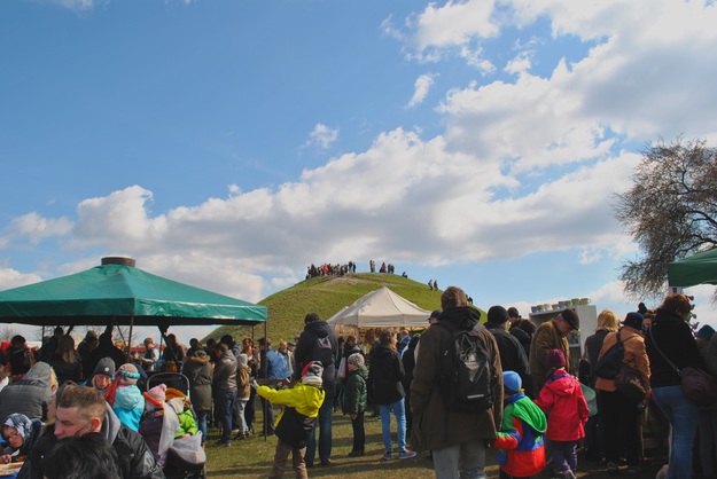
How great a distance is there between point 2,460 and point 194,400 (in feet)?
15.7

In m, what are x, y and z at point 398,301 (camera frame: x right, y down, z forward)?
(1.41, 2.20, 21.03)

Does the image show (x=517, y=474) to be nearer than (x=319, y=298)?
Yes

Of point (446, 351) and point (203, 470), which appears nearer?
point (446, 351)

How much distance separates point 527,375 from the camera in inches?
250

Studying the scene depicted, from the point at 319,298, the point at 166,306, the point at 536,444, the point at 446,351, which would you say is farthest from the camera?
the point at 319,298

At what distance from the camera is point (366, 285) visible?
242ft

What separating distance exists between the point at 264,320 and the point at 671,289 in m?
7.13

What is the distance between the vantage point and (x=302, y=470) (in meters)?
6.42

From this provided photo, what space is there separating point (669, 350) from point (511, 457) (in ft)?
6.64

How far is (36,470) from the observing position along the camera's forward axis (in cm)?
341

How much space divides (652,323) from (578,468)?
7.84 ft

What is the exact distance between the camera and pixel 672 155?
3123cm

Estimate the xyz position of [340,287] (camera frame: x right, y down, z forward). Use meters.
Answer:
(-2.21, 5.73, 71.88)

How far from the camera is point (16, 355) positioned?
34.1ft

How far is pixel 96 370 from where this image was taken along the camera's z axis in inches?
257

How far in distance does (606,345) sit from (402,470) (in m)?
3.03

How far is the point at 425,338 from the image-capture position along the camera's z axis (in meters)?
4.61

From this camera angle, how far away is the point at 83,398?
11.1 ft

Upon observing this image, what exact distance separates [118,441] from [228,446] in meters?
7.27

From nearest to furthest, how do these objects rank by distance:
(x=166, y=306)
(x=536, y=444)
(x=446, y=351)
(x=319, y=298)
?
(x=446, y=351) → (x=536, y=444) → (x=166, y=306) → (x=319, y=298)

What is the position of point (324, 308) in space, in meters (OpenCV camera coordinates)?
(-3.61, 7.27, 62.62)
